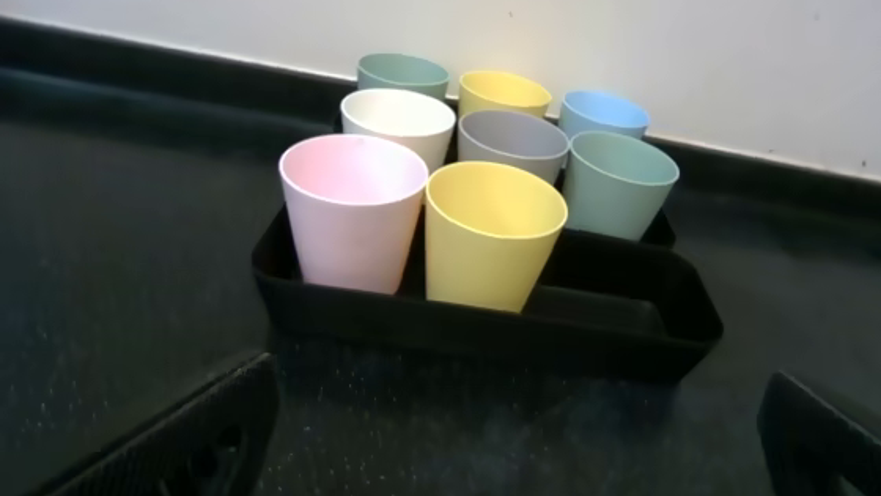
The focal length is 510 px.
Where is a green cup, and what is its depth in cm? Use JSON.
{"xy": [603, 153], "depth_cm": 37.7}
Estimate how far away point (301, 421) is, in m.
0.237
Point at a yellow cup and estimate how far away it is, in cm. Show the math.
Pixel: (494, 207)
Opposite edges: (482, 305), (501, 166)
Apparent span = sqrt((501 - 482)**2 + (305 - 166)**2) = 140 px
True span ~ 8.1 cm
Depth = focal length * true span / apparent span = 510 * 8.1 / 140 = 29.5 cm
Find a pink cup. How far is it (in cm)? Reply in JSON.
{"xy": [354, 175], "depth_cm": 30.2}
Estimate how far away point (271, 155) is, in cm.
43.3
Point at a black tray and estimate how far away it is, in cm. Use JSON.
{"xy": [641, 317], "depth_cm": 34.4}
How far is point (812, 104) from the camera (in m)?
0.479
